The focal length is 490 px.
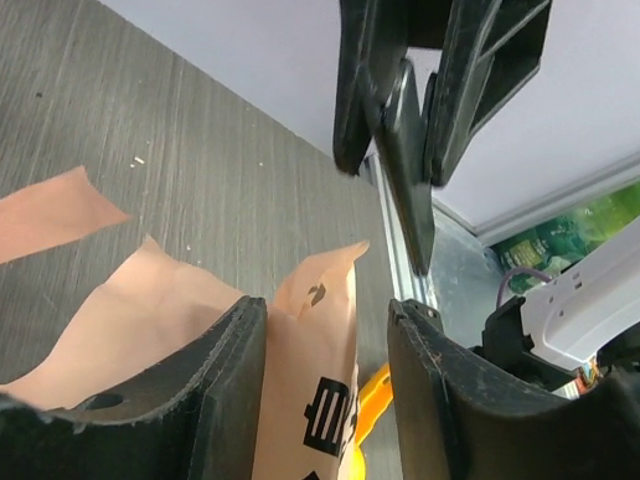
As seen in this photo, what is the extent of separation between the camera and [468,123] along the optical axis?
0.147 m

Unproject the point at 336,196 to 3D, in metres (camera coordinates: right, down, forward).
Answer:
(0.019, -0.048, 0.548)

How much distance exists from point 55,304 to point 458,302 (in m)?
0.520

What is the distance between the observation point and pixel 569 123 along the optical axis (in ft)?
2.087

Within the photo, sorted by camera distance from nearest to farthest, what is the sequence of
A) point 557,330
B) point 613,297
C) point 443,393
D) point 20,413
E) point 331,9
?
point 20,413 < point 443,393 < point 613,297 < point 557,330 < point 331,9

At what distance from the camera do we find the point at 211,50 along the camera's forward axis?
45.5cm

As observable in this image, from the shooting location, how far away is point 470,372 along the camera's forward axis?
0.085 m

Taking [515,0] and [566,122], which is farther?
[566,122]

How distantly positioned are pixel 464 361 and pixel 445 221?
2.228ft

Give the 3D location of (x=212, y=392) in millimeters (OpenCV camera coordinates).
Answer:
(-18, 26, 82)

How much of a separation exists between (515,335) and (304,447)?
1.220 feet

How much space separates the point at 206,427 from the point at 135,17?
1.403ft

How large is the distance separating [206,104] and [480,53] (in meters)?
0.348

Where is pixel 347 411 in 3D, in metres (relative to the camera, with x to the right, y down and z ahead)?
(0.007, 0.045, 0.127)

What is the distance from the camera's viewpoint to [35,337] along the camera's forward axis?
0.853ft

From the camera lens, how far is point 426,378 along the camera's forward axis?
87 millimetres

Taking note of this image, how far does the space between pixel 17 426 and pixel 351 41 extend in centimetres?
13.1

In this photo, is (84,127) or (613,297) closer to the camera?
(84,127)

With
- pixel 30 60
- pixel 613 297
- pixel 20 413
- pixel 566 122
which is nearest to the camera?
pixel 20 413

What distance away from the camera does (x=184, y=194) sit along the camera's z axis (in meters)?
0.380

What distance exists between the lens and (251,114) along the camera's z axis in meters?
0.492

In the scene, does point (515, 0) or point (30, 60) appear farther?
point (30, 60)

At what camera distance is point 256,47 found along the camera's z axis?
46.6 cm
